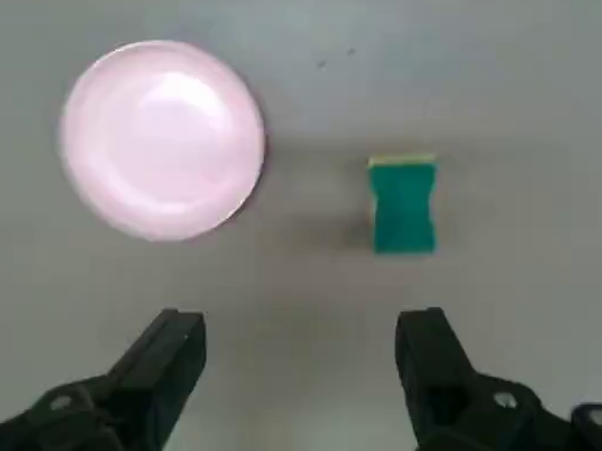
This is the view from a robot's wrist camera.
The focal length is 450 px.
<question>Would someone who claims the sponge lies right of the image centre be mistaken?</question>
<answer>no</answer>
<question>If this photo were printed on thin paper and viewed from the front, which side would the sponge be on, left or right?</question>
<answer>right</answer>
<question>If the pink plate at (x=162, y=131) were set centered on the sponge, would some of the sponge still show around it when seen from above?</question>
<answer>no</answer>
